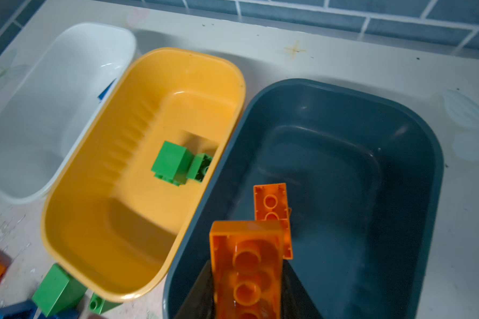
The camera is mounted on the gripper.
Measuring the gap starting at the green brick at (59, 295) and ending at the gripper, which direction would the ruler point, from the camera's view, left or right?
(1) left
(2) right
2
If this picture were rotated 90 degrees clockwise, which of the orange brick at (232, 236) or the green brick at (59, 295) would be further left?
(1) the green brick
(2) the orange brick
1
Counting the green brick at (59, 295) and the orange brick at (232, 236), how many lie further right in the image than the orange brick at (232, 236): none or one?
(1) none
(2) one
1
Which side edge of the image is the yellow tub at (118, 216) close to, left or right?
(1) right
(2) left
2
